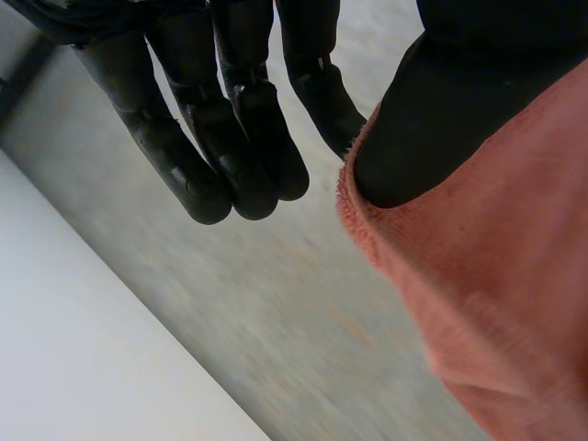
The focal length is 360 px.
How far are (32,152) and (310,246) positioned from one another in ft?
2.95

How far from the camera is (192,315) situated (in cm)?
74.2

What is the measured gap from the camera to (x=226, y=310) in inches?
27.91

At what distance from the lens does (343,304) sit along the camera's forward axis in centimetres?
59.8

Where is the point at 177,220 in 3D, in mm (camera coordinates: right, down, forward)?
(-254, -6, 782)

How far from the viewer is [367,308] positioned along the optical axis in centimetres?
57.9

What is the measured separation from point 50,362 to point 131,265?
0.27 metres

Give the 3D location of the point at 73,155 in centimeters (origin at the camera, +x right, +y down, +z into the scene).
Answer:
(-58.3, -17.9, 94.4)

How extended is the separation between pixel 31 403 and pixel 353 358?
1.598ft

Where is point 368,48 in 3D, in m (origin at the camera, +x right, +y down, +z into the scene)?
(0.135, -0.320, 0.653)

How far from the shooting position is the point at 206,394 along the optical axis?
0.68 m

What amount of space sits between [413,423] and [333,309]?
201mm

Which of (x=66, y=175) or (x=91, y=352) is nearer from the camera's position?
(x=91, y=352)

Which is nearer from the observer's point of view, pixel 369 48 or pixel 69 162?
pixel 369 48

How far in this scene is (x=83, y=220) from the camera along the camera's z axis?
902 mm

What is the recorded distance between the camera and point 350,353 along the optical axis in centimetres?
58.0

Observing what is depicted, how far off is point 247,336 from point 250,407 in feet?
0.43

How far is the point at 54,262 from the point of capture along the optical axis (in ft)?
2.50

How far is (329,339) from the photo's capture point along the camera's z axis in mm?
606

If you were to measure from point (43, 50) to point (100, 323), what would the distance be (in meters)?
0.85

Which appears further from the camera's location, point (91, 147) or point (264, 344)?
point (91, 147)
